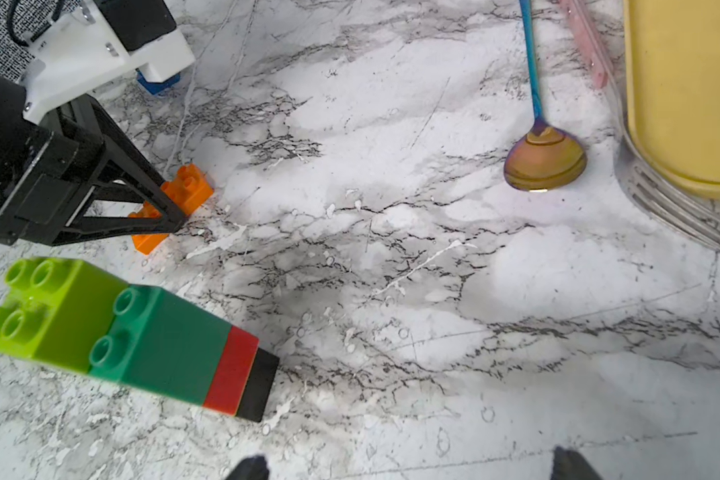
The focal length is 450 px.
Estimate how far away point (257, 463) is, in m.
0.091
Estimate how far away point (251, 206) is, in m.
0.313
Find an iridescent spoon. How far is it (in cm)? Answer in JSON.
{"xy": [544, 164], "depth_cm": 22.0}
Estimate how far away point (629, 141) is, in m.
0.206
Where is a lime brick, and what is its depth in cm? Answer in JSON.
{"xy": [52, 318], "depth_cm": 14.5}
